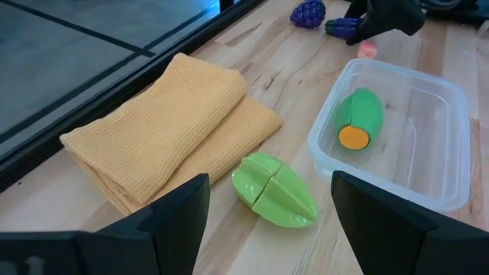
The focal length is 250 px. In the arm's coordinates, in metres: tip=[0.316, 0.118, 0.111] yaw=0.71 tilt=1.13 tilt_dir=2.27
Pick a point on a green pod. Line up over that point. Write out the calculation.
Green pod: at (270, 187)
Going straight down, the gripper lands at: (256, 269)
Error right in the image: about 0.011 m
Error up in the image: about 0.051 m
Image right, in the arm's axes = (cos(yaw), sin(yaw)) = (cos(0.71), sin(0.71)) = (0.758, 0.652)
Image up, in the arm's axes = (-sin(yaw), cos(yaw)) = (-0.652, 0.758)
Move = error right * image right + error up * image up = 0.011 * (0.758, 0.652) + 0.051 * (-0.652, 0.758) = (-0.025, 0.046) m
Target = tip + move = (0.316, 0.118) + (-0.025, 0.046) = (0.291, 0.164) m
Distance to move = sqrt((-0.025)^2 + 0.046^2) = 0.052 m
Lined up before moving (within 0.02 m)? 0.052 >= 0.02, so no
